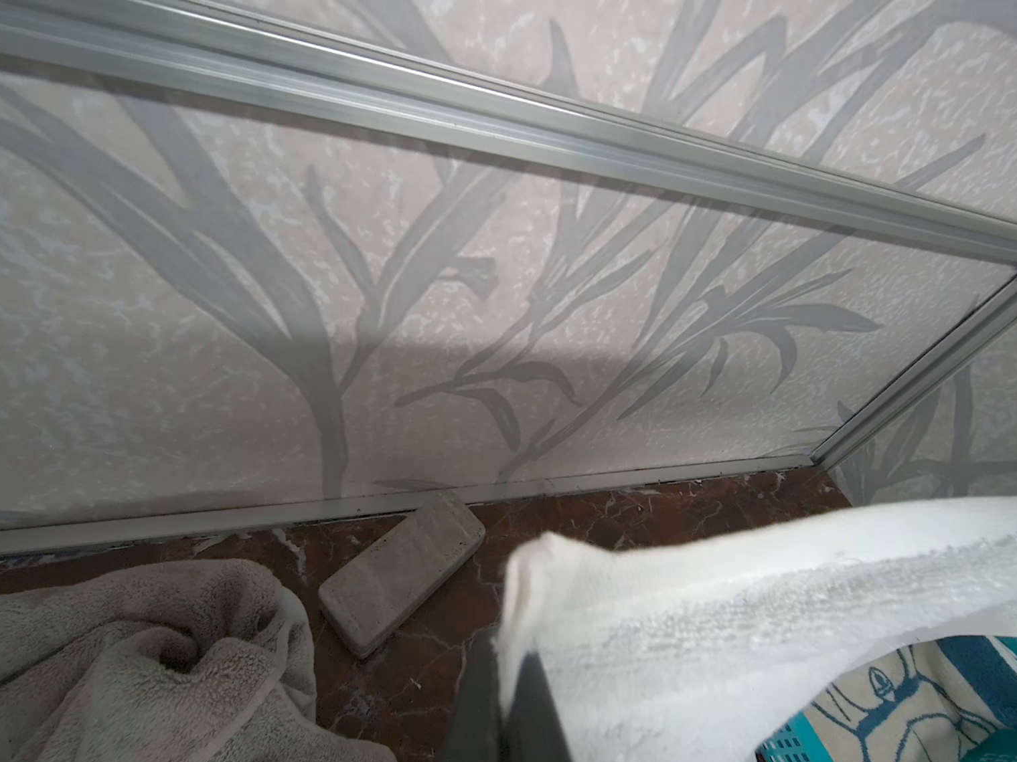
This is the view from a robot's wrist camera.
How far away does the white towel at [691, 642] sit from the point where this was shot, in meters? It's 0.130 meters away.
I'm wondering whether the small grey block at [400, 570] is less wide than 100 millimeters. Yes.
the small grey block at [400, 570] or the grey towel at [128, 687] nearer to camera The grey towel is closer to the camera.
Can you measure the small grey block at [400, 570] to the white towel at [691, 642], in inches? Close to 13.6 inches.
